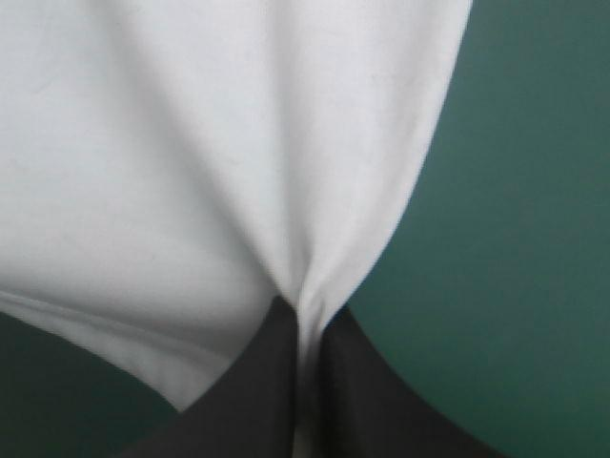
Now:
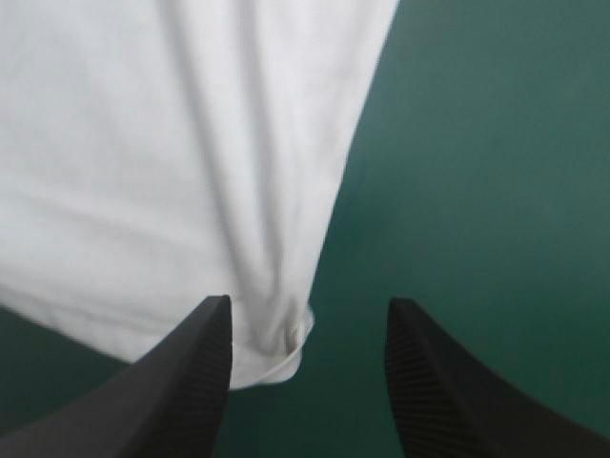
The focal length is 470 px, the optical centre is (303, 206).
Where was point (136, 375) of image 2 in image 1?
on the gripper
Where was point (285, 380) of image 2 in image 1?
out of view
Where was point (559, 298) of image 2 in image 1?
out of view
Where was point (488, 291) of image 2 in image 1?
out of view
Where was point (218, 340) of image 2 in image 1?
on the gripper
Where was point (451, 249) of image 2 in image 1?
out of view
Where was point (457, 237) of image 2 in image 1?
out of view
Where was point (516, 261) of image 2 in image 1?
out of view
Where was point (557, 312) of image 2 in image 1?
out of view
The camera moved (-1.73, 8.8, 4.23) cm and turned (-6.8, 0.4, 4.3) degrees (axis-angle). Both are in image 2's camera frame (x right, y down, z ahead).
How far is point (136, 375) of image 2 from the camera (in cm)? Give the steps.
Same point in image 1: it moves with the camera, so can't triangulate
Estimated depth ≈ 8.1 cm
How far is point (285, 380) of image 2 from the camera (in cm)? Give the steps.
Same point in image 1: out of view, so can't triangulate
Estimated depth ≈ 21.2 cm
